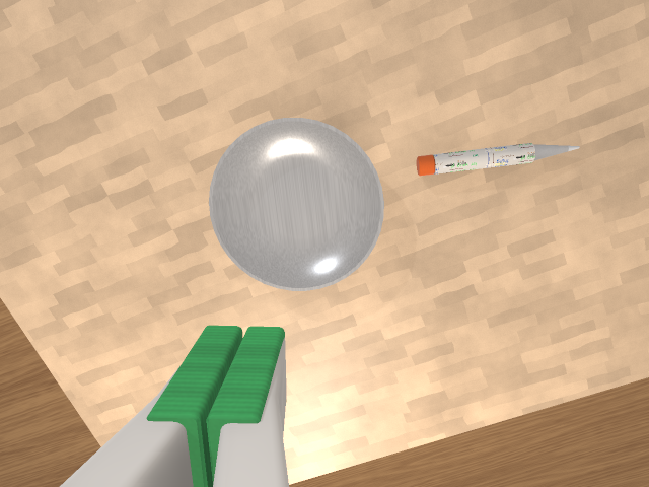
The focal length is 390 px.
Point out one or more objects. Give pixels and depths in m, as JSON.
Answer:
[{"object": "bowl", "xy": [296, 204], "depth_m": 0.369}, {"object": "marker", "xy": [487, 157], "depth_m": 0.333}]

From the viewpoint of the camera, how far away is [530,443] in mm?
1520

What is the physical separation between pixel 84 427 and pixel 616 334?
6.219 feet

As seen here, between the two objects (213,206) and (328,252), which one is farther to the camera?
(328,252)

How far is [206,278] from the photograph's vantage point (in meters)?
0.400

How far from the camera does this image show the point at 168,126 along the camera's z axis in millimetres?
361

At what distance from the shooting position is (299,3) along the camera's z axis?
32.6cm

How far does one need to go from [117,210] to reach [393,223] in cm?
26.8

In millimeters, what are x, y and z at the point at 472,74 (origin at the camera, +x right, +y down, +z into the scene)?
(127, -146, 332)

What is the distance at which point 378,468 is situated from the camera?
5.236ft

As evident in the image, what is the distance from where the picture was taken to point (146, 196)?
0.380 m

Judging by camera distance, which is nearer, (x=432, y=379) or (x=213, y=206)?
(x=213, y=206)

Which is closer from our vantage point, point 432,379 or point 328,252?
point 328,252

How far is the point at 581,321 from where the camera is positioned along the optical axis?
38.7 centimetres

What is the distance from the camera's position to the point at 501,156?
33.2cm

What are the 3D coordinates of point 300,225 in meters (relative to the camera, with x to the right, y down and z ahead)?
(-0.023, -0.017, 0.374)

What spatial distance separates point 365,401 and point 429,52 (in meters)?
0.353

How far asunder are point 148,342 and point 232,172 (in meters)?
0.212
